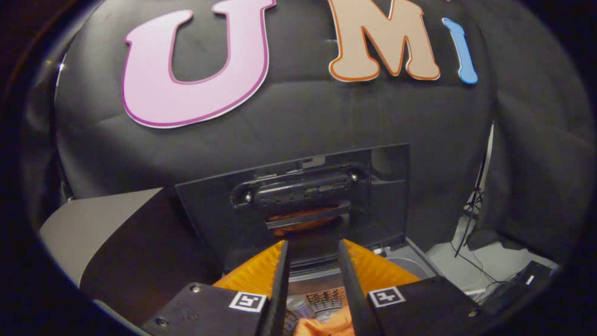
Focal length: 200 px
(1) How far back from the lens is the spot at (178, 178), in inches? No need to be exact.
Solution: 11 inches
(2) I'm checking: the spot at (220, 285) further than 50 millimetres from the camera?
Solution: Yes
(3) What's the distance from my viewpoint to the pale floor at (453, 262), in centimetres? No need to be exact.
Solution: 76 centimetres
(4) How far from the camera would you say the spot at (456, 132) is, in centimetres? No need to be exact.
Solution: 41 centimetres
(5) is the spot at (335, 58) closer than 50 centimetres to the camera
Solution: Yes
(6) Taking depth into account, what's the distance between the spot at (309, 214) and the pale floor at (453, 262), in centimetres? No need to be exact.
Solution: 117 centimetres
